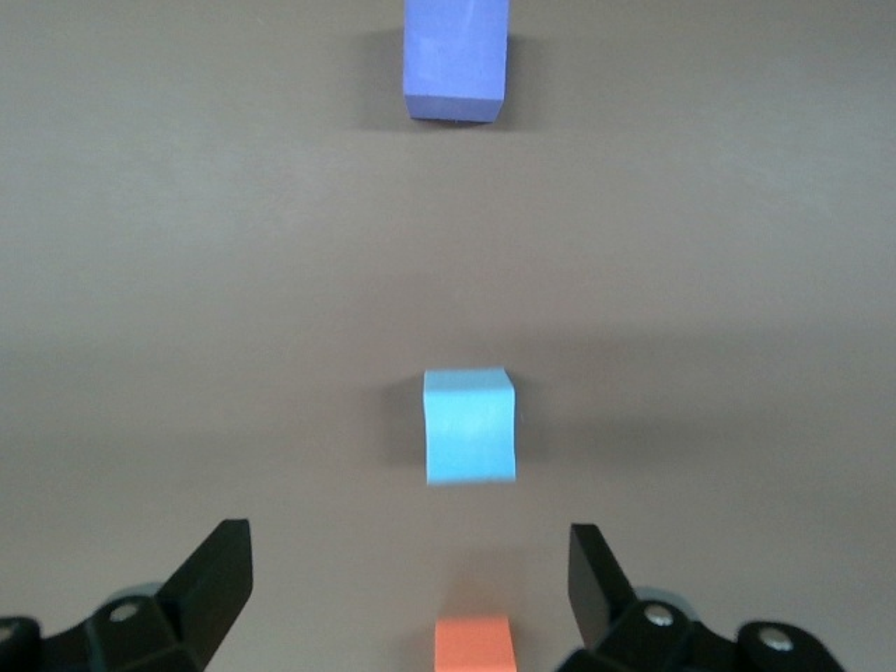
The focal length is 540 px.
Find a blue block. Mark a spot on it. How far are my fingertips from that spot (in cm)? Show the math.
Where the fingertips would meet: pixel (415, 535), depth ≈ 16.4 cm
Blue block: pixel (455, 38), depth ≈ 31.5 cm
Forward = object depth − fingertip depth = 31.5 − 16.4 = 15.1 cm
Right of the fingertips ≈ 1.3 cm
Down from the fingertips ≈ -23.5 cm
Total distance = √(forward² + right² + down²) = √(15.1² + 1.3² + (-23.5)²) = 28.0 cm
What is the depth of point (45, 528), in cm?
42.2
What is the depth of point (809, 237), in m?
0.40
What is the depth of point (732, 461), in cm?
43.2
